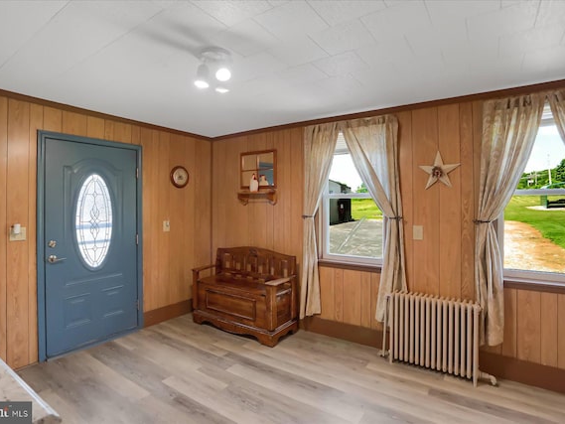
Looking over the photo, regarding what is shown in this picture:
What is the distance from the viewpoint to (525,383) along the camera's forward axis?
2.50 meters

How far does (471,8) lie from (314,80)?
110 centimetres

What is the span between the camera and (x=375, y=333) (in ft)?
10.3

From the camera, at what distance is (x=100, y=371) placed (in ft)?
8.79

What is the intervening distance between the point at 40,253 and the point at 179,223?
1.50 meters

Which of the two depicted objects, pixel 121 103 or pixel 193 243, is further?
pixel 193 243

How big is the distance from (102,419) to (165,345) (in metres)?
1.11

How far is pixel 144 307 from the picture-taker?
3653 mm

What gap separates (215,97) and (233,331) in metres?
2.41

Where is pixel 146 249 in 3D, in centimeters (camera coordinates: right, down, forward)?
(-160, 44, 367)

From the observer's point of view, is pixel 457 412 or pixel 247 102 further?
pixel 247 102

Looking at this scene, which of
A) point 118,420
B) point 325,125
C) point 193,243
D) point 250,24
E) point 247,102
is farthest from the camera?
point 193,243

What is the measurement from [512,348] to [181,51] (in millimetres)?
3322

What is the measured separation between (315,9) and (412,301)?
7.86 ft

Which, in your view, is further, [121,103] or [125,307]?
[125,307]

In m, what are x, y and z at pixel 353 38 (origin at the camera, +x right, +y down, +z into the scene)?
(0.40, -0.98, 1.77)

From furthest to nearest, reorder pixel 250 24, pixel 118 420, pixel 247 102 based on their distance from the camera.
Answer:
pixel 247 102, pixel 118 420, pixel 250 24

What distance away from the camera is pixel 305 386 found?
97.8 inches

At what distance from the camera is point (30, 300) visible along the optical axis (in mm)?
2759

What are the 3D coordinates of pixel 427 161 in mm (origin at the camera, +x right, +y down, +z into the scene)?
(1345, -470, 2910)

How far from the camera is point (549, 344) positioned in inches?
96.2

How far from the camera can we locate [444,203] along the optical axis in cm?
283

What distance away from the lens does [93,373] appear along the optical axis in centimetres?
264
